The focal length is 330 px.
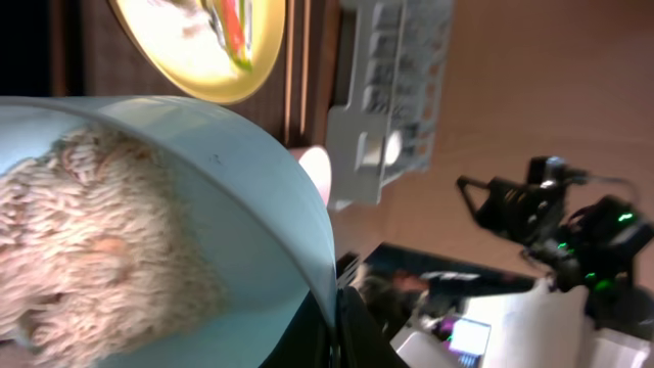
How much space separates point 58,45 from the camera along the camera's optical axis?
187 mm

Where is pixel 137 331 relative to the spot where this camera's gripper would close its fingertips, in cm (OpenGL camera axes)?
(-7.5, -2.4, -3.4)

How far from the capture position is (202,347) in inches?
5.20

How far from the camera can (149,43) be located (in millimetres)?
235

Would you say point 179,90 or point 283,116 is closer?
point 179,90

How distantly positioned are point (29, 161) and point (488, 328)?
281.1 cm

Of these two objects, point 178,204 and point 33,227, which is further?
point 178,204

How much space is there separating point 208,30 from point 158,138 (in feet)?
0.81

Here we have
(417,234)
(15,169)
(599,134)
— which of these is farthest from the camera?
(417,234)

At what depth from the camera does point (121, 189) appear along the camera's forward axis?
0.12 meters

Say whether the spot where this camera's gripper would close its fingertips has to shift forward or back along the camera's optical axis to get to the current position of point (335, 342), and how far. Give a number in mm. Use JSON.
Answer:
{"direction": "back", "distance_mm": 24}

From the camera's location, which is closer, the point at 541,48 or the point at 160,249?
the point at 160,249

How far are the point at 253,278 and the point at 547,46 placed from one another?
40.25 inches

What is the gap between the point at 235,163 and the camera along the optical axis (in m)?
0.08

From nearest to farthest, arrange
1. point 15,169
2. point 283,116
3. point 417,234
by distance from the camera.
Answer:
1. point 15,169
2. point 283,116
3. point 417,234

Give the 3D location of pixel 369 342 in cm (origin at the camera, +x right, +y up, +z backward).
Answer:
(0.8, -3.0, -6.3)

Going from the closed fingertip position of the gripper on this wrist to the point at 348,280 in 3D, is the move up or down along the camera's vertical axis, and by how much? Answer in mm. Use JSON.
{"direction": "down", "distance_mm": 178}

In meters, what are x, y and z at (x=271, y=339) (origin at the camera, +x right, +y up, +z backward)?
(-0.023, -0.060, -0.129)

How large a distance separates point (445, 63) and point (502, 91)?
0.580 ft

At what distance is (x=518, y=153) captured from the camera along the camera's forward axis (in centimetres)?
92.9

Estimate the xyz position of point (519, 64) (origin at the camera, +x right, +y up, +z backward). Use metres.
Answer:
(0.516, 0.326, -0.893)

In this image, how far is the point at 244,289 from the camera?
14.2 centimetres

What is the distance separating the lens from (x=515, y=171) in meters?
0.94

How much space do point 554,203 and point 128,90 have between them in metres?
0.46

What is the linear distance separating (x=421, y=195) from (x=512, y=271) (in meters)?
0.35

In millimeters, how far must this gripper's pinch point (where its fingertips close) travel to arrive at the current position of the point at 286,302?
46

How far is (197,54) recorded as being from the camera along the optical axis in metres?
0.27
